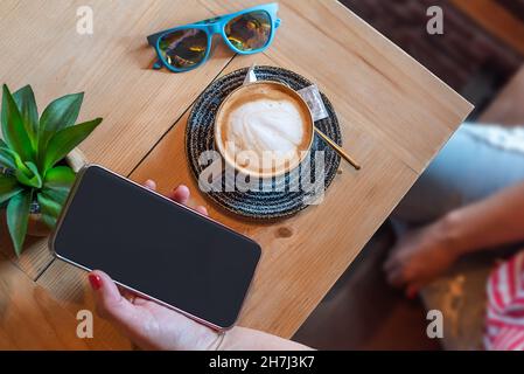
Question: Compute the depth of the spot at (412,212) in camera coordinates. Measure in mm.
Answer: 1112 mm.

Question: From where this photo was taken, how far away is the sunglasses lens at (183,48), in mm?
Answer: 882 mm.

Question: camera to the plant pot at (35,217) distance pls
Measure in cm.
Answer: 84.1 cm.

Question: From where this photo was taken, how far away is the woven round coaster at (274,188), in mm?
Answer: 873 mm.

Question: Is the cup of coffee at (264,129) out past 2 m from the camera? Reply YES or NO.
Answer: NO.

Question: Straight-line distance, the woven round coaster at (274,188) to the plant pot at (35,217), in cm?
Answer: 21.4 cm.

